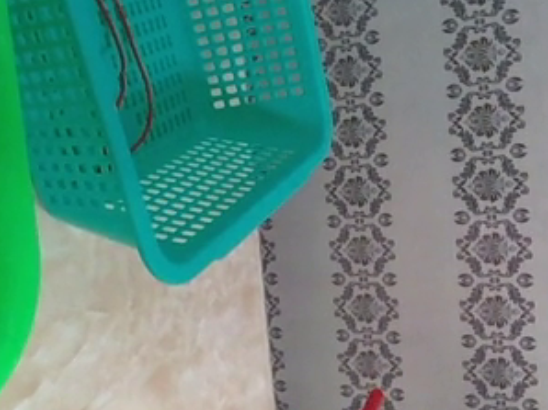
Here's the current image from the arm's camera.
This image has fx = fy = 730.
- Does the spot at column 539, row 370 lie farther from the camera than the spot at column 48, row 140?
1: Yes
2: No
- 1: Yes
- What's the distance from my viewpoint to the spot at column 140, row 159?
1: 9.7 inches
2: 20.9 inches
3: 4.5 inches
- 2: 20.9 inches
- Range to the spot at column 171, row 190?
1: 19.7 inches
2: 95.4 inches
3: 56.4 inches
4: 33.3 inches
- 1: 19.7 inches
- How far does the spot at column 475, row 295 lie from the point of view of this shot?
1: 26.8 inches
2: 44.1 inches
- 1: 26.8 inches
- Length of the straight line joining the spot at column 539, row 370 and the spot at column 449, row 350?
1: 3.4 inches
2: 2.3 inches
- 1: 3.4 inches
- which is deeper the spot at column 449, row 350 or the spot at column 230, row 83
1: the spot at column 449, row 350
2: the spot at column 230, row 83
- 1: the spot at column 449, row 350
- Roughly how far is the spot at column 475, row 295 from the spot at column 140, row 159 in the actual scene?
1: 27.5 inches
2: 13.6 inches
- 2: 13.6 inches
